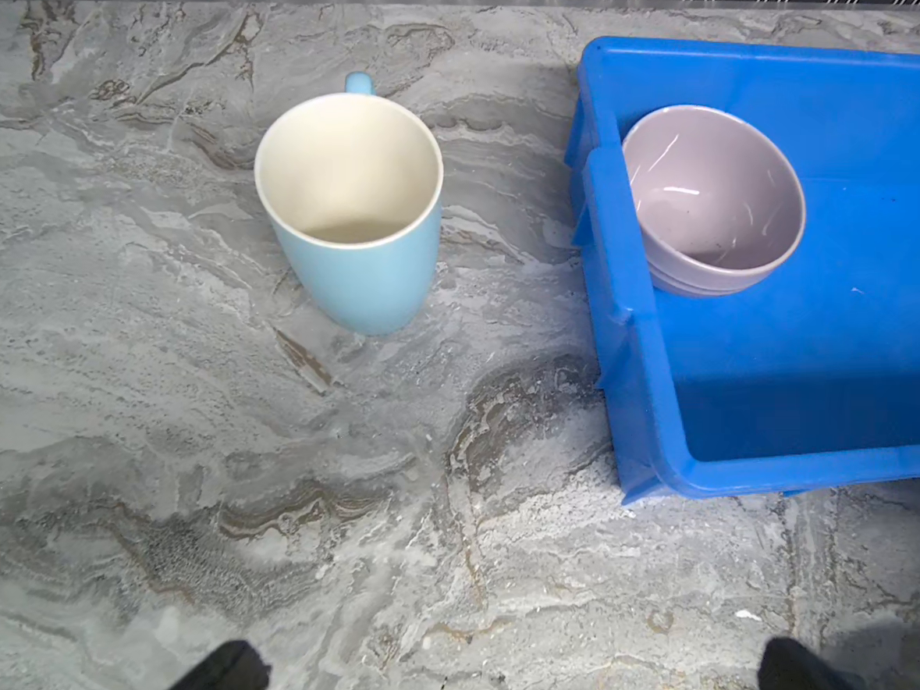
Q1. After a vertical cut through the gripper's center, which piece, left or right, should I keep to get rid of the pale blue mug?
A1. Right.

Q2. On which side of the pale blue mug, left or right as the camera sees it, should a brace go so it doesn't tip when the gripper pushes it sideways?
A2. Left.

